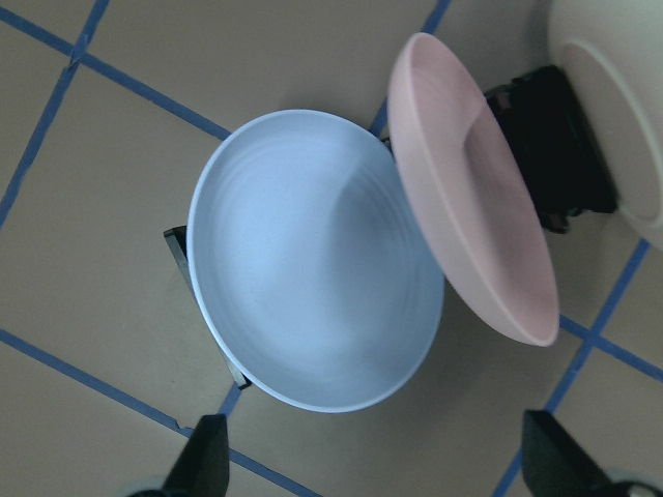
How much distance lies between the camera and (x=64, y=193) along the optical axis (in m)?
0.392

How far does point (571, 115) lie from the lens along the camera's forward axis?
0.353 m

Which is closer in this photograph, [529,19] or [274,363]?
[274,363]

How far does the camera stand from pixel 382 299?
1.178ft

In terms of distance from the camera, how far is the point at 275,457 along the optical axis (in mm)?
416

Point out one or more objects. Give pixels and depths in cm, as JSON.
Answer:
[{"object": "plate", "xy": [311, 269], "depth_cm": 35.9}]

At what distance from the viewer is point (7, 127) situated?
1.269 ft

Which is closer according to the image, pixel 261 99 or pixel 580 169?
pixel 580 169

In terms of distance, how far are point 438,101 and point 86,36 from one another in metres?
0.286

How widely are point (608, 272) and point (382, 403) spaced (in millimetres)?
219

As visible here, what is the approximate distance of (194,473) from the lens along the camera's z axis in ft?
0.375

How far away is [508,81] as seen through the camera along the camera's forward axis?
0.386 meters

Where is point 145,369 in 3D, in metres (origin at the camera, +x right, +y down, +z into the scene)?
(-0.160, 0.101, 0.407)

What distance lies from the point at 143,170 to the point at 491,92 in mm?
285

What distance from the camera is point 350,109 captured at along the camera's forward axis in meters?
0.388

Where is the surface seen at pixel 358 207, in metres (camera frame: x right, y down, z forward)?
(0.018, -0.032, 0.360)

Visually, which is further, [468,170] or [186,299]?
[186,299]

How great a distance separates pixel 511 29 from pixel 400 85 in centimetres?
21.1
